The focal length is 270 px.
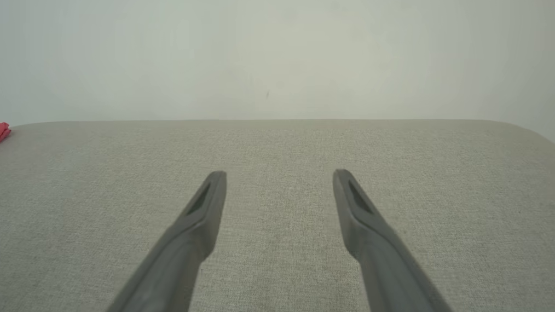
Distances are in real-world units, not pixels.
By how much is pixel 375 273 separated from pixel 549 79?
2.375 feet

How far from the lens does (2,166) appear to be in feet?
1.261

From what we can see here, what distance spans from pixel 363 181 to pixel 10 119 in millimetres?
993

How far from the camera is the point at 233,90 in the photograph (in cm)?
64.3

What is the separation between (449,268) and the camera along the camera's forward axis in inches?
7.71

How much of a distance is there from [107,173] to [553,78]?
818 millimetres

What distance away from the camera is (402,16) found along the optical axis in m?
0.519

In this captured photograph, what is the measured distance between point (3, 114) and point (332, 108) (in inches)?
36.35

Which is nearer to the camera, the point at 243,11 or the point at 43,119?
the point at 243,11

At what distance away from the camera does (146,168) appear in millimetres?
342

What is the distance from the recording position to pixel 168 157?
0.364 metres

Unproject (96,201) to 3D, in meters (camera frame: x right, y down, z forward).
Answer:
(-0.194, 0.049, 0.293)

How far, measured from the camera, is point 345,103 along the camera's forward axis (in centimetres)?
61.4

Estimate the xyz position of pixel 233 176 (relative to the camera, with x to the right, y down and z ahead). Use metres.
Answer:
(-0.050, 0.024, 0.315)

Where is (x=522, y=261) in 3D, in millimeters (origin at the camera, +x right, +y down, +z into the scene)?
(194, 84, 194)

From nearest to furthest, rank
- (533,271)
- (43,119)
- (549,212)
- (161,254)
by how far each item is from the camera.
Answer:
(161,254) → (533,271) → (549,212) → (43,119)

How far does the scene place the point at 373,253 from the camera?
73 mm

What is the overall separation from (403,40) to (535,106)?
1.079 ft

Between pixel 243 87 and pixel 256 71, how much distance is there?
0.050m

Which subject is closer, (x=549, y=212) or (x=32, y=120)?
(x=549, y=212)

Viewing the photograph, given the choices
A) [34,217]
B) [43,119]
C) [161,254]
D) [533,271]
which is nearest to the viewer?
[161,254]

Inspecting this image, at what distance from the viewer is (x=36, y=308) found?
0.661 feet

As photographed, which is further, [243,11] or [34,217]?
[243,11]
